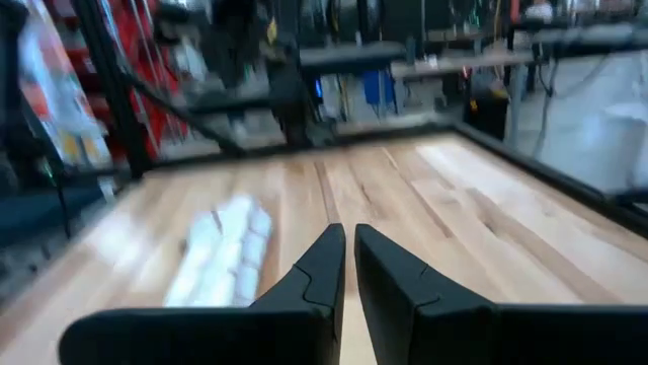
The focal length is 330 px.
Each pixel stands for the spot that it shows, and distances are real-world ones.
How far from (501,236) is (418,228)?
9.7 cm

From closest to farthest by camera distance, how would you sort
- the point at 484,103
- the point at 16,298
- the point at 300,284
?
the point at 300,284 → the point at 16,298 → the point at 484,103

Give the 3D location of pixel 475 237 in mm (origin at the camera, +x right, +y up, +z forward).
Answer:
(186, -65, 394)

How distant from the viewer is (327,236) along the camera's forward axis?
3.56 inches

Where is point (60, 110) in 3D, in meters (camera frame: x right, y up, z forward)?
(-1.951, 0.548, 2.410)

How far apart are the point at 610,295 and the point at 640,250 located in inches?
3.70

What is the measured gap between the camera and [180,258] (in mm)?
429

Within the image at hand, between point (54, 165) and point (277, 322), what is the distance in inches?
38.61

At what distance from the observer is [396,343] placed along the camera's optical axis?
67 millimetres

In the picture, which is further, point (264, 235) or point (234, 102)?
point (234, 102)

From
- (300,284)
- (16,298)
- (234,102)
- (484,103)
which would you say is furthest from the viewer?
(484,103)

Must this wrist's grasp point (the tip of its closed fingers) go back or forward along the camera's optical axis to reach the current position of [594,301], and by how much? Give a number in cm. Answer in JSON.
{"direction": "forward", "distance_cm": 17.8}

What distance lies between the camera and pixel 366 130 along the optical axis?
0.84 metres

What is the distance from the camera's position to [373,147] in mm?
752

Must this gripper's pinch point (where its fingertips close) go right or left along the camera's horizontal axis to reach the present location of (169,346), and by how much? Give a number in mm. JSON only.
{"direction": "left", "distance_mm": 27}

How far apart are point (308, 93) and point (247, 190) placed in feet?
0.87

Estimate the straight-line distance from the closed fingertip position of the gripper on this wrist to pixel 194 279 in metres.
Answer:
0.29

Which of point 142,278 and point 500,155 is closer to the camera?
point 142,278

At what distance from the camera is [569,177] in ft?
1.60

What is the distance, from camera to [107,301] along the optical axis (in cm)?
36.5

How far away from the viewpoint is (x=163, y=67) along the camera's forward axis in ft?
9.37

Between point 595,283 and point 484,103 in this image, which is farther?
point 484,103

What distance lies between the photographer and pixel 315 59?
3.549 feet

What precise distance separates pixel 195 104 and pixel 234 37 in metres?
0.58

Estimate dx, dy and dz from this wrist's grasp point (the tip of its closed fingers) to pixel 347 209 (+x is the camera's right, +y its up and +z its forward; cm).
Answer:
(2.8, -2.0, 38.8)

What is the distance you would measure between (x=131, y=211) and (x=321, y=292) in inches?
24.69

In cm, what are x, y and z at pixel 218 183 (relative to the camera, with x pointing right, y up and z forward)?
(-21.2, 0.1, 66.6)
